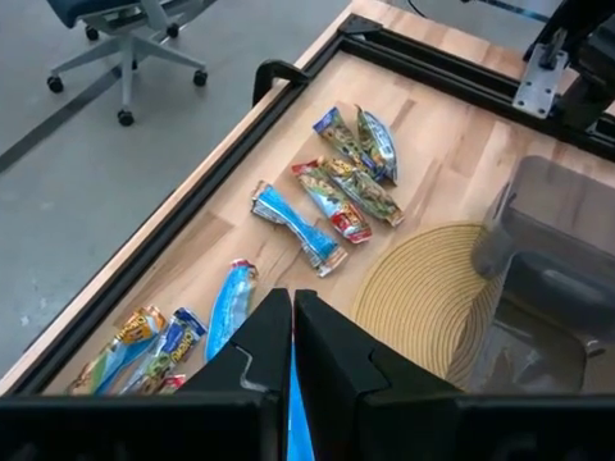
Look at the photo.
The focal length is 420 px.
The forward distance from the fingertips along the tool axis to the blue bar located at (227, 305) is 11in.
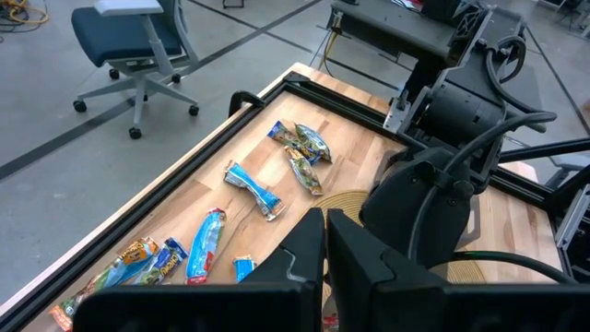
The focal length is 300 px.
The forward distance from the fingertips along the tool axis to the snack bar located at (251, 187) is 15in.
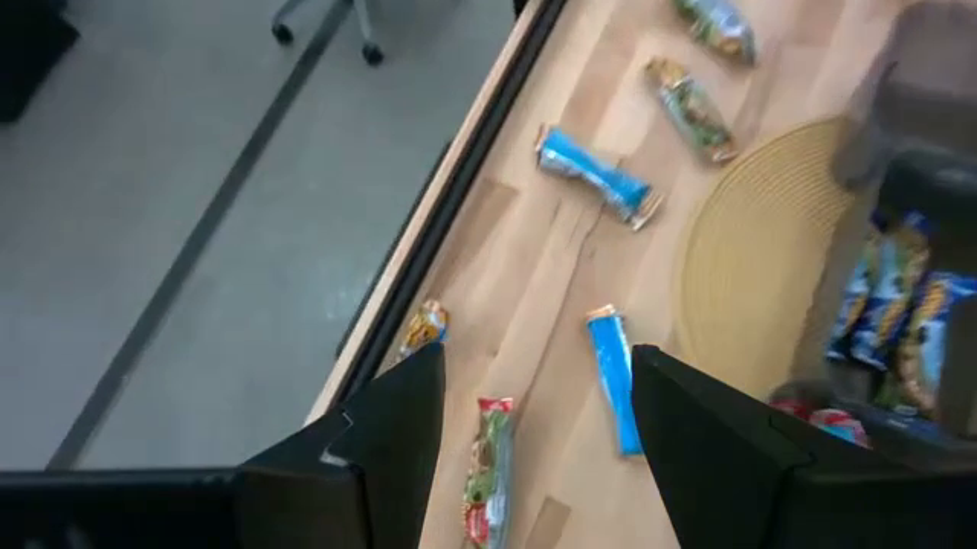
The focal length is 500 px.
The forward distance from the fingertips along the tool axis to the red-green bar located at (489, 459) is 9in.
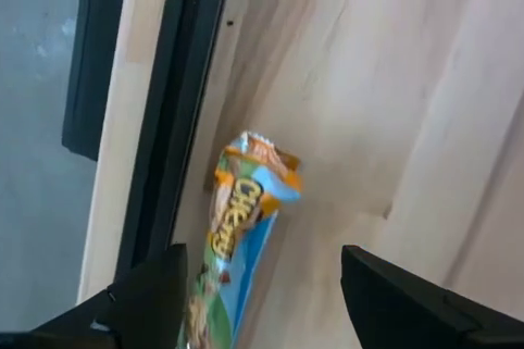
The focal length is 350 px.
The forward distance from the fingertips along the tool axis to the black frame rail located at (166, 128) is 2in.
